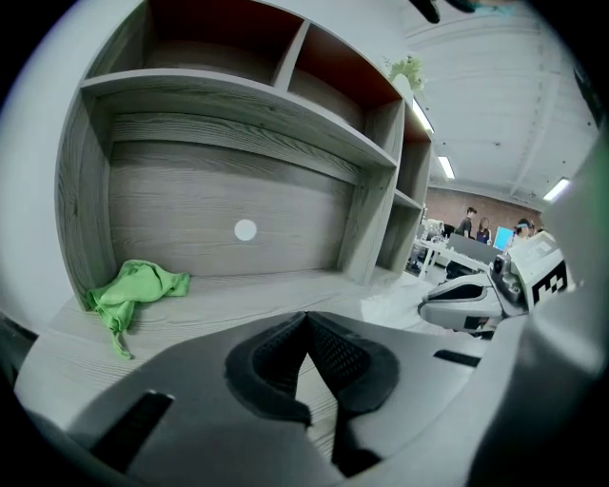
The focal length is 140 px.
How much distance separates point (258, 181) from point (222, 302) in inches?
9.87

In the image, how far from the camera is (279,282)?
0.34 m

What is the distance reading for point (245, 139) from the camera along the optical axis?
226 millimetres

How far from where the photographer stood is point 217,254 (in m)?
0.28

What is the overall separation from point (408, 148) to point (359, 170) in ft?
1.06

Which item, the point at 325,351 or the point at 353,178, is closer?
the point at 325,351

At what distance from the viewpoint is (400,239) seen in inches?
20.11

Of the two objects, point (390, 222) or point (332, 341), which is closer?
point (332, 341)

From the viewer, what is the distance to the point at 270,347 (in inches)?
2.47

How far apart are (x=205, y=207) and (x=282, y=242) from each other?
19.0cm

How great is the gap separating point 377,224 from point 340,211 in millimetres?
117

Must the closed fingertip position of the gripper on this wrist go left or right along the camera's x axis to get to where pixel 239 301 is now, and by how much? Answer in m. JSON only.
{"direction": "left", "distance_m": 0.129}

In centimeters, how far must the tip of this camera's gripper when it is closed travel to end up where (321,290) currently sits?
23.3

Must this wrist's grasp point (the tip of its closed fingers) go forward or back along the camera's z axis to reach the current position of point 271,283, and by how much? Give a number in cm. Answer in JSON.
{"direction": "forward", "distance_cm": 21.1}

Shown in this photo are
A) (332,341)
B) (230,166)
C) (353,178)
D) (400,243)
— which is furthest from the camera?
(400,243)

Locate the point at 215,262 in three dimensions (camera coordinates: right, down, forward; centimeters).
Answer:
(-19.9, 4.0, 28.7)

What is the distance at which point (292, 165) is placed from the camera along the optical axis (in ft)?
0.99

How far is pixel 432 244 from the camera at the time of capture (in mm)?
1810

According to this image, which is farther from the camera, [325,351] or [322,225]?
[322,225]

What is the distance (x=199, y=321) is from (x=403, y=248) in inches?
25.37

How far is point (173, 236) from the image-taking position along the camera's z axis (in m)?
0.23

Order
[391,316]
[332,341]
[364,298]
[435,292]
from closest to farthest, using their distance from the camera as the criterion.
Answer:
[332,341], [435,292], [391,316], [364,298]

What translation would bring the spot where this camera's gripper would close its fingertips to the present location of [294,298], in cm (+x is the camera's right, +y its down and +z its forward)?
(-3.0, 5.9, 17.7)

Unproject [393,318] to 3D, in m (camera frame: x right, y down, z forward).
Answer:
(0.196, 0.165, 0.269)

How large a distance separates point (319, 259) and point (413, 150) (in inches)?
22.56

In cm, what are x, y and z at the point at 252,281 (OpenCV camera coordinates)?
(-12.2, 8.6, 31.5)

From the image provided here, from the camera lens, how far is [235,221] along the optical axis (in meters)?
0.28
